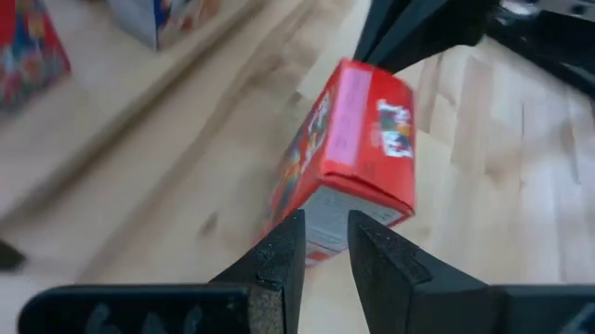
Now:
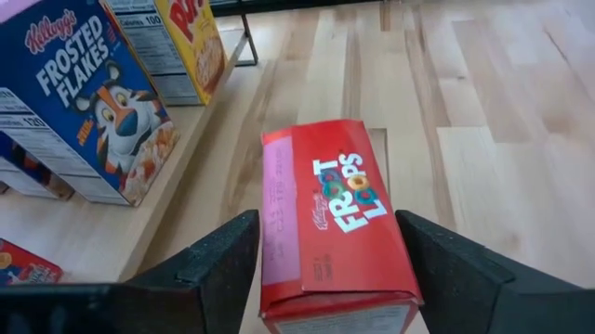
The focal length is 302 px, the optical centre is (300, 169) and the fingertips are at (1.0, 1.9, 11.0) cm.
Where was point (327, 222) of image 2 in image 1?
[378, 143]
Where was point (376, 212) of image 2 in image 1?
[407, 154]
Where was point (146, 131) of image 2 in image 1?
out of view
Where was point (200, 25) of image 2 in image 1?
out of view
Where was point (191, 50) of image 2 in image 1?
out of view
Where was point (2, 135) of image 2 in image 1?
out of view
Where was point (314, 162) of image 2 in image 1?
[380, 101]
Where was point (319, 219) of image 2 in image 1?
[374, 138]
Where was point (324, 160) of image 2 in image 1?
[388, 103]
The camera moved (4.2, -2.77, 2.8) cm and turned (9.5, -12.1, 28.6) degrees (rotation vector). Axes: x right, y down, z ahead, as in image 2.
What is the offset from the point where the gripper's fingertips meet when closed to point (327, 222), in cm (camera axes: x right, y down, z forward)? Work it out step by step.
Same point in image 1: (378, 143)
Lens distortion: small
Without the rotation = (378, 143) rotated by (-9.5, 12.1, -28.6) degrees = (435, 138)
Disparity in x = 435 - 327 = 108 px
Pixels from centre = 435 - 300 = 135 px
Depth = (focal length × move right - pixels from centre × move ahead) / disparity = (302 × 4.2 - 135 × 2.8) / 108 = (1268.4 - 378) / 108 = 890.4 / 108 = 8.2 cm
Right of the camera = (x - centre x) × depth / focal length = (327 - 300) × 8.2 / 302 = 0.7 cm
Down from the camera = (y - centre y) × depth / focal length = (222 - 169) × 8.2 / 302 = 1.4 cm
Offset = (right, down, depth) - fingertips = (0.7, 1.4, 8.2) - (1.0, 1.9, 11.0) = (-0.3, -0.5, -2.8) cm
Is that point where the fingertips would close? maybe
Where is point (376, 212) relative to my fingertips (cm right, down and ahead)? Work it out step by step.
Same point in image 1: (407, 154)
Lens distortion: small
Without the rotation = (407, 154) rotated by (-9.5, 12.1, -28.6) degrees = (471, 133)
Disparity in x = 471 - 376 = 95 px
Pixels from centre = 471 - 300 = 171 px
Depth = (focal length × move right - pixels from centre × move ahead) / disparity = (302 × 4.2 - 171 × 2.8) / 95 = (1268.4 - 478.8) / 95 = 789.6 / 95 = 8.3 cm
Right of the camera = (x - centre x) × depth / focal length = (376 - 300) × 8.3 / 302 = 2.1 cm
Down from the camera = (y - centre y) × depth / focal length = (212 - 169) × 8.3 / 302 = 1.2 cm
Offset = (right, down, depth) - fingertips = (2.1, 1.2, 8.3) - (1.0, 1.9, 11.0) = (1.1, -0.7, -2.7) cm
Is that point where the fingertips would close? maybe
